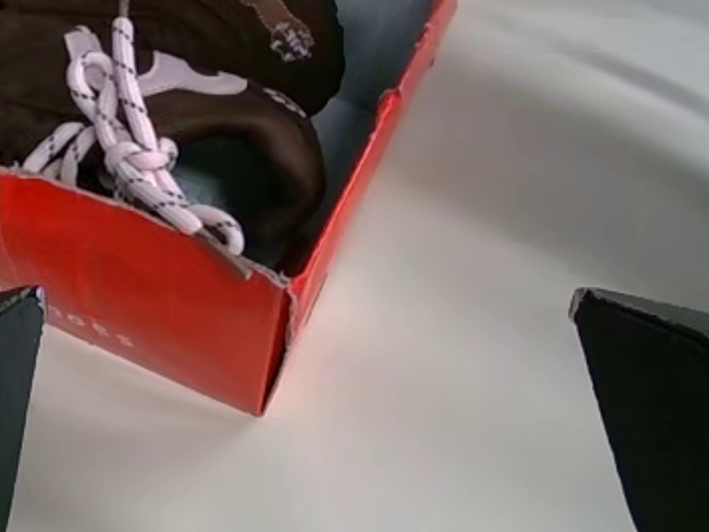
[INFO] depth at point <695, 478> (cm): 8.2
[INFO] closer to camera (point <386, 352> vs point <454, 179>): point <386, 352>
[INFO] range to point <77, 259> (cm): 20.2
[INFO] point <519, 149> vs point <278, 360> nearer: point <278, 360>
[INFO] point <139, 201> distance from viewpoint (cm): 18.2
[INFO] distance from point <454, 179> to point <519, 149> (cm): 3.2
